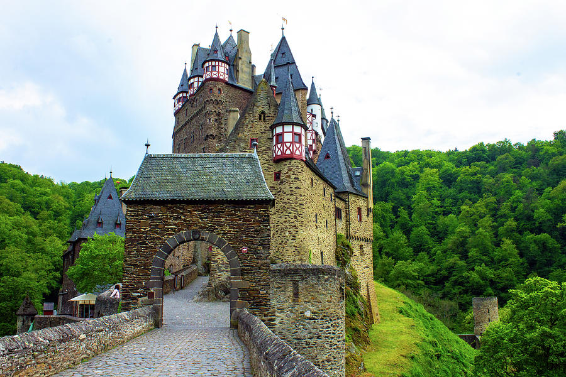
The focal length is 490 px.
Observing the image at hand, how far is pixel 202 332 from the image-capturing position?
14.3m

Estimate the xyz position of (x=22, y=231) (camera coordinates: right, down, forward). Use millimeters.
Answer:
(-27641, 4568, 51719)

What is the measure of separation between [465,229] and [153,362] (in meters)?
64.8

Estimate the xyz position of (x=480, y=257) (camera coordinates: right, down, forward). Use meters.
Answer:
(25.83, 9.02, 63.91)

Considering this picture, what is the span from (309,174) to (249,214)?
42.2ft

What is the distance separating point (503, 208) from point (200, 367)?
229ft

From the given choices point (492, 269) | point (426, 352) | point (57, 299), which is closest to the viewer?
point (426, 352)

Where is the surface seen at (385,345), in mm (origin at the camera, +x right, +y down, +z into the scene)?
(5936, 9094, 28156)

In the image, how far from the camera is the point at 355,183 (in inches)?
1549

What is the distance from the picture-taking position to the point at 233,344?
1180 centimetres

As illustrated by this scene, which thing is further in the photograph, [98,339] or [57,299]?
[57,299]

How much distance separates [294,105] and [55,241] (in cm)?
3796

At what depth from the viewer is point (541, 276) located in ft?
200

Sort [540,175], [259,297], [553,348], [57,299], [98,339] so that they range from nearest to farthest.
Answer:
[98,339] → [259,297] → [553,348] → [57,299] → [540,175]

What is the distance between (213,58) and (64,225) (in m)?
30.5

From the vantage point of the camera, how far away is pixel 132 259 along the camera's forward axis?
16469mm

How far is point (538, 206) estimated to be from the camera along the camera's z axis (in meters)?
68.2

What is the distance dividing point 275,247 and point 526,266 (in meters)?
47.5

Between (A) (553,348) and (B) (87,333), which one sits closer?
(B) (87,333)

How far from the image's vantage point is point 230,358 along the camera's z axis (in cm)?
999

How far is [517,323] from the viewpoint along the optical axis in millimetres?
26578

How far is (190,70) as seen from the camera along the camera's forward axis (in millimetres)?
54938

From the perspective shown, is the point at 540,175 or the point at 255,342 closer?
the point at 255,342
